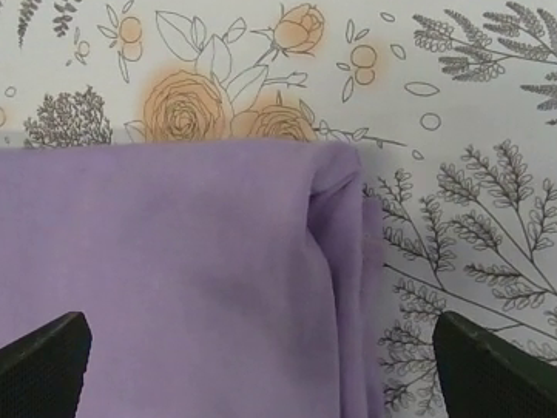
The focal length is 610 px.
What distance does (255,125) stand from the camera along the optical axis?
0.750 ft

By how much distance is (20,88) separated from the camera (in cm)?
27.0

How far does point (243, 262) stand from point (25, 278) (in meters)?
0.10

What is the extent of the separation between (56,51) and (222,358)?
0.497 ft

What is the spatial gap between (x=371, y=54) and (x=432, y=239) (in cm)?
6.7

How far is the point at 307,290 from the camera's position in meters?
0.19

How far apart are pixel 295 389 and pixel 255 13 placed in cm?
13.4

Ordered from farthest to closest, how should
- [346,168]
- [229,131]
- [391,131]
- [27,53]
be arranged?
[27,53]
[229,131]
[391,131]
[346,168]

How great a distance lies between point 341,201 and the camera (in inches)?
7.64

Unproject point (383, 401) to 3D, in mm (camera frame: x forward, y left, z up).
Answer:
(217, -38, -70)

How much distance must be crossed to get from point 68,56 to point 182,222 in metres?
0.10

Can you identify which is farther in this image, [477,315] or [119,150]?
[119,150]

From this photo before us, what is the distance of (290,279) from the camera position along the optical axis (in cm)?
19.1

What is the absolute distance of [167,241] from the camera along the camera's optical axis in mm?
213

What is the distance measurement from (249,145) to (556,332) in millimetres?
116

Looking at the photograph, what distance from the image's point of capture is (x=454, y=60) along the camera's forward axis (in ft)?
0.66

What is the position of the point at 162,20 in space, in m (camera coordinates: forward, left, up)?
(0.240, 0.045, 0.073)

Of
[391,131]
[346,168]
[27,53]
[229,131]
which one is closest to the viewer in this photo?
[346,168]

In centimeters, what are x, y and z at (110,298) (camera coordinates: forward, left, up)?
(22.6, 6.3, -3.4)

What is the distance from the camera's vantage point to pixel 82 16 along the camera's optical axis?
25.4 centimetres

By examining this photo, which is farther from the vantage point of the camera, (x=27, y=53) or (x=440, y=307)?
(x=27, y=53)

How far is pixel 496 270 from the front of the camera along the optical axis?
0.657 feet

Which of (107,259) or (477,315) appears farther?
(107,259)
